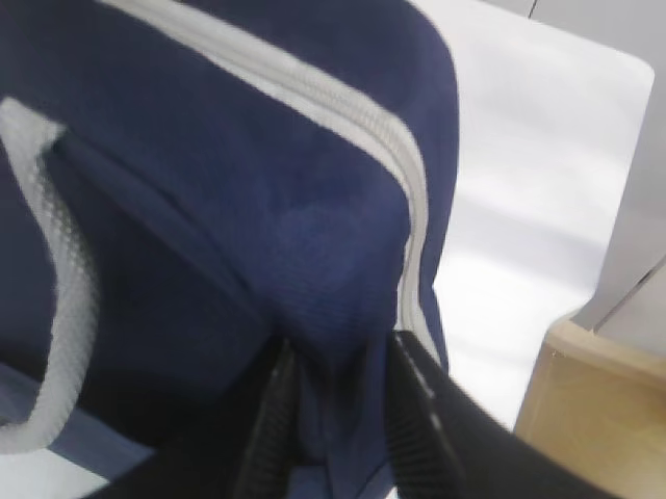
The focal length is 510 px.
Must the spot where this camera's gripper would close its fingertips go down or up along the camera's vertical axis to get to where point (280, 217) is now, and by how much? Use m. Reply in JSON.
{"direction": "up", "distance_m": 0.035}

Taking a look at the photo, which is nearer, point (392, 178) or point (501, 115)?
point (392, 178)

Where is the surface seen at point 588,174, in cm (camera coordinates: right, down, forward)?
(22.1, -5.1, 44.6)

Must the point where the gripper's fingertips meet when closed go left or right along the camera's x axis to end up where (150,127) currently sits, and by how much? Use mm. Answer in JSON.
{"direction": "left", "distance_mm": 43}

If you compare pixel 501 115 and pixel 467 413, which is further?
pixel 501 115

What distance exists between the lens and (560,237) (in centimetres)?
39.9

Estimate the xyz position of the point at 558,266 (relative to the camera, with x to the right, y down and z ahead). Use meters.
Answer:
(0.168, 0.025, 0.384)

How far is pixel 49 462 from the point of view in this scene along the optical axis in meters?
0.28

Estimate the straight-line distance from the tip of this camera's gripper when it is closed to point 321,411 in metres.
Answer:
0.01

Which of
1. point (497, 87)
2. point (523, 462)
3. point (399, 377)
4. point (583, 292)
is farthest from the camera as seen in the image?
point (497, 87)

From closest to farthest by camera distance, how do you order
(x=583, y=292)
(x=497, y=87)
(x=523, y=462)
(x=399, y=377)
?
1. (x=523, y=462)
2. (x=399, y=377)
3. (x=583, y=292)
4. (x=497, y=87)

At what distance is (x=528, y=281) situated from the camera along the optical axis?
374mm

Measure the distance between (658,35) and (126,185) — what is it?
2.140 ft

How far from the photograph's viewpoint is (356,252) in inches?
4.42

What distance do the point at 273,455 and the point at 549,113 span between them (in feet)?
1.59

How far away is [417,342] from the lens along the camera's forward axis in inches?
4.28

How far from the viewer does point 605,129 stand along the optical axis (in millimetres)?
486

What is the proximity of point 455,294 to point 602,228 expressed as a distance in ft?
0.47

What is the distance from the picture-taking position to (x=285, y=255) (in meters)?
0.11

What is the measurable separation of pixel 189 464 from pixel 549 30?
0.64 metres

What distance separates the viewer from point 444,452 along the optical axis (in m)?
0.07

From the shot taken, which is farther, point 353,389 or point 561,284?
point 561,284

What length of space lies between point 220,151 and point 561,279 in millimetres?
330

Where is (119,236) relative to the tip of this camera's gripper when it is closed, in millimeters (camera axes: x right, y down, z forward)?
(-54, -31, 5)

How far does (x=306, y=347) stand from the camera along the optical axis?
0.11m

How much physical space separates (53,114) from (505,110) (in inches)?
17.54

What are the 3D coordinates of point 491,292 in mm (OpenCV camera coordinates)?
(114, 43, 367)
